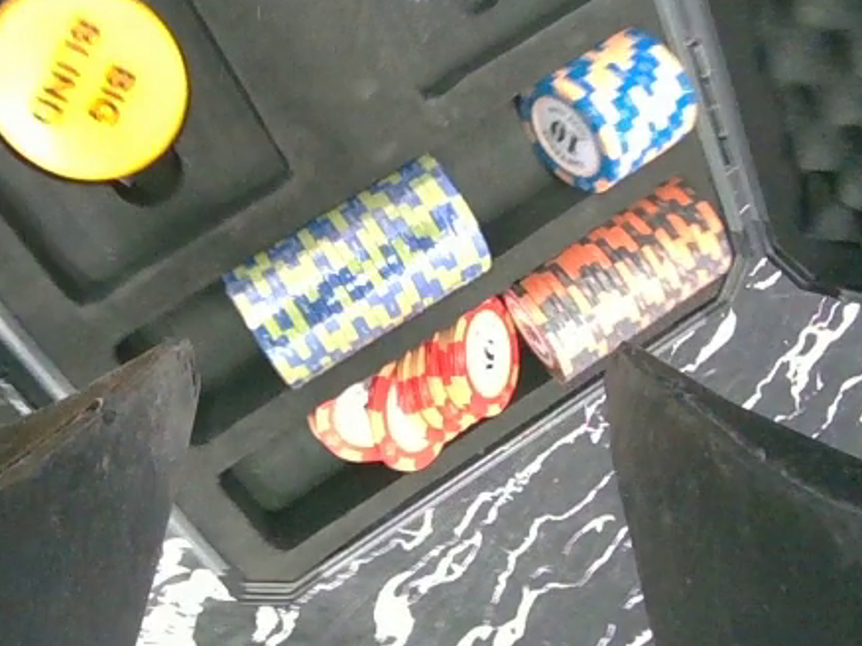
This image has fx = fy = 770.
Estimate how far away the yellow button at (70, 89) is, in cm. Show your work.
Actual size ≈ 4.8 cm
Endpoints: (14, 147), (150, 10)
Apparent size = √((150 − 14)² + (147 − 10)²) = 193 px
Depth = focal length × actual size ÷ apparent size = 770 × 4.8 ÷ 193 = 19.2 cm
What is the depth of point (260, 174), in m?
0.212
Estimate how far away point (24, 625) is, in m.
0.083
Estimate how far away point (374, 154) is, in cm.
21.1
